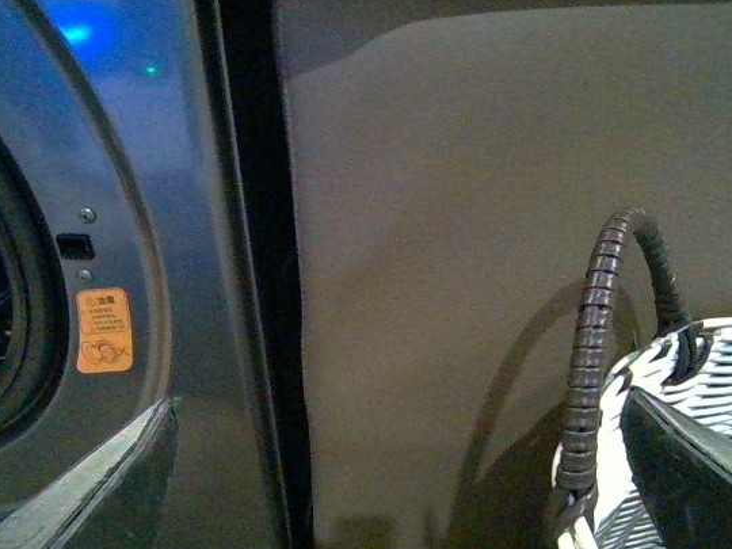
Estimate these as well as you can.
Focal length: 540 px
Robot, how far forward along the gripper's pointing direction is the white woven basket at (721, 359) from your fingertips?
A) 0.071 meters
B) 0.156 meters
B) 0.156 meters
Tell the distance of the fingers tips to the small orange warning sticker at (105, 331).
A) 0.270 meters
B) 0.027 meters
C) 0.126 meters
D) 0.058 meters
A) 0.270 meters
How far do the fingertips need to slide left or right to match up with the white woven basket at (721, 359)?
A) left by 0.198 meters
B) right by 0.198 meters
B) right by 0.198 meters
